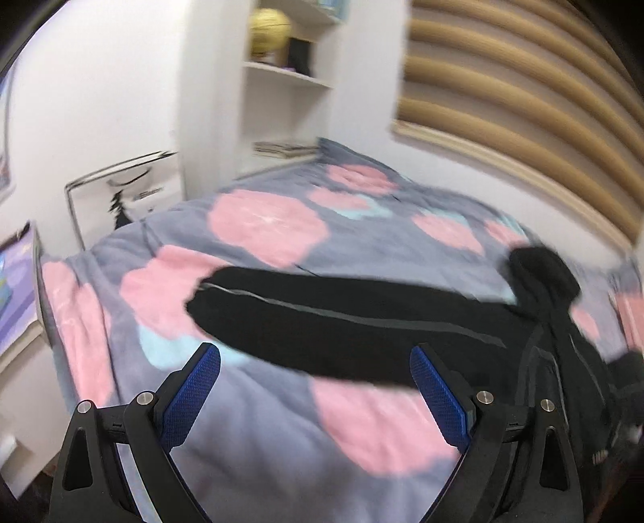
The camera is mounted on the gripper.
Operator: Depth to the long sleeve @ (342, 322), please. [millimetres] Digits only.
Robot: 313
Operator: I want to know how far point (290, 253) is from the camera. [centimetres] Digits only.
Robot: 46.8
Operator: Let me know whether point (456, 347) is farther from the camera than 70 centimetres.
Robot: No.
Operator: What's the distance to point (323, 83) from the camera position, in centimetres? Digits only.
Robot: 83.1
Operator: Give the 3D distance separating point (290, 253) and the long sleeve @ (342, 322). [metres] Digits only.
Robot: 0.202
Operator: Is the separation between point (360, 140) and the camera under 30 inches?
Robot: No.
